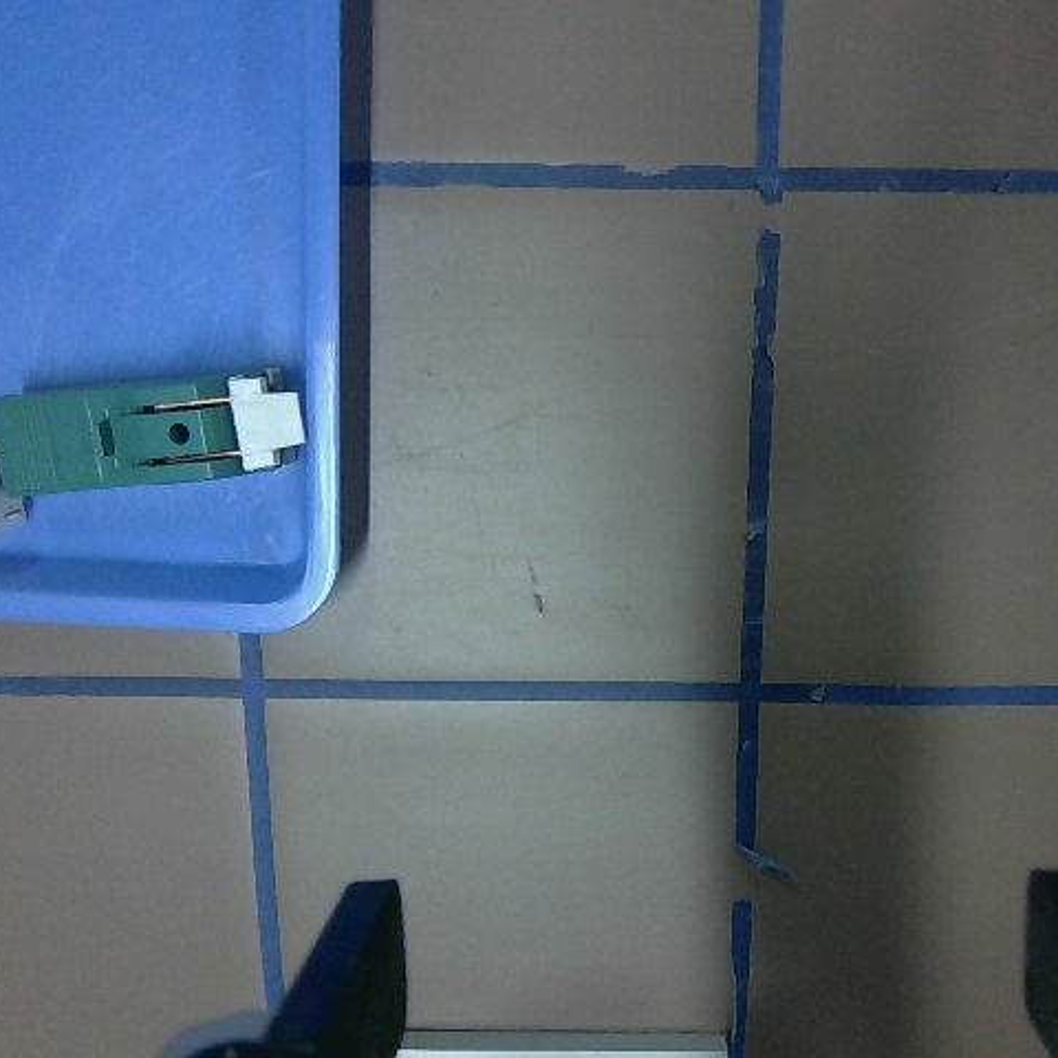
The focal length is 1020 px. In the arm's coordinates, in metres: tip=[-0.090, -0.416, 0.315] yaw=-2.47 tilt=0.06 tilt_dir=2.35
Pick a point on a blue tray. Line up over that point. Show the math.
Blue tray: at (128, 159)
Spot straight below the gripper: (654, 537)
Gap right in the picture ~ -0.225 m
Gap up in the picture ~ 0.174 m
Picture right, in the arm's axes = (cos(yaw), sin(yaw)) = (cos(-2.47), sin(-2.47)) = (-0.783, -0.622)
Picture up, in the arm's axes = (-sin(yaw), cos(yaw)) = (0.622, -0.783)
Move = gap right * picture right + gap up * picture up = -0.225 * (-0.783, -0.622) + 0.174 * (0.622, -0.783) = (0.284, 0.004) m
Target = tip + move = (-0.090, -0.416) + (0.284, 0.004) = (0.194, -0.412) m
Distance to move = sqrt(0.284**2 + 0.004**2) = 0.284 m
Lined up before moving (within 0.02 m)? 0.284 >= 0.02, so no
